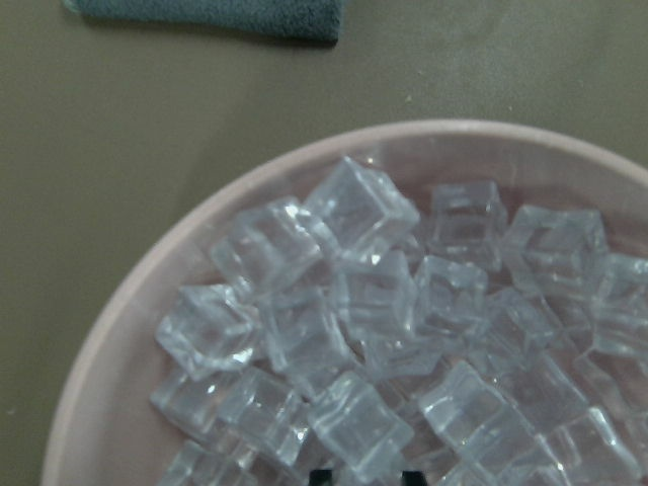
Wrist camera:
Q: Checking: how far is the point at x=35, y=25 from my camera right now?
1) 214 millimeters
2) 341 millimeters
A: 1
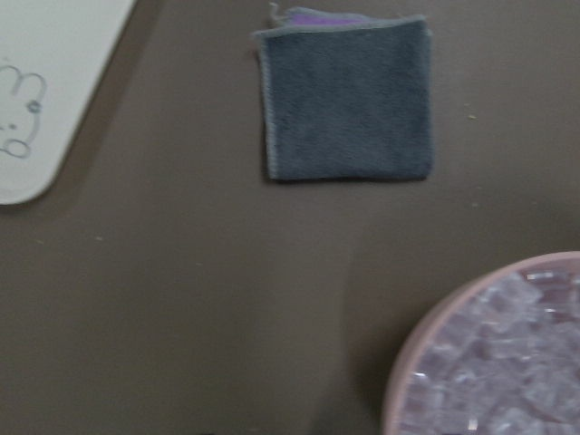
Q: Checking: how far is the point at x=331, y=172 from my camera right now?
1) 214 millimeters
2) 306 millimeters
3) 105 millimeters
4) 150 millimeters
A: 2
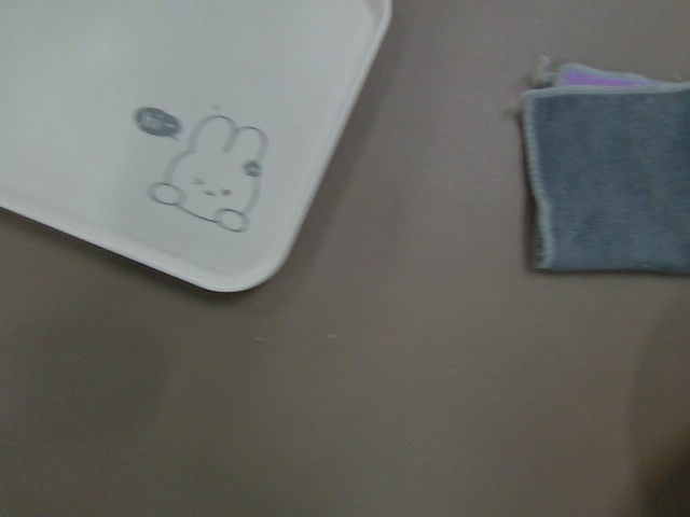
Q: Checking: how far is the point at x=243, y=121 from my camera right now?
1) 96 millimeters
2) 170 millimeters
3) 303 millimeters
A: 3
